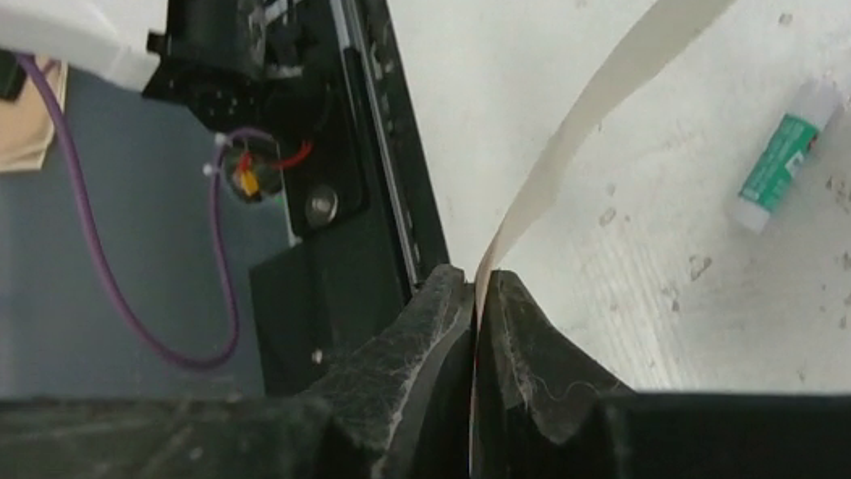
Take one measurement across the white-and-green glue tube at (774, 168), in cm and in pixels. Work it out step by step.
Real span ≈ 8.4 cm
Edge pixels: (741, 222), (829, 82)
Apparent span = √((829 − 741)² + (222 − 82)²) = 165 px
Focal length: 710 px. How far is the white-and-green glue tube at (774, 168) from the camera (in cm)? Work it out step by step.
Distance from the camera = focal length × real span ÷ apparent span = 710 × 8.4 ÷ 165 = 36.1 cm
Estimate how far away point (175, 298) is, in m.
0.585
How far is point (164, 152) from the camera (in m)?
0.641
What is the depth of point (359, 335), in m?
0.476
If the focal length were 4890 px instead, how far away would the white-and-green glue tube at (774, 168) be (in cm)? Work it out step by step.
Distance from the camera = focal length × real span ÷ apparent span = 4890 × 8.4 ÷ 165 = 248.9 cm
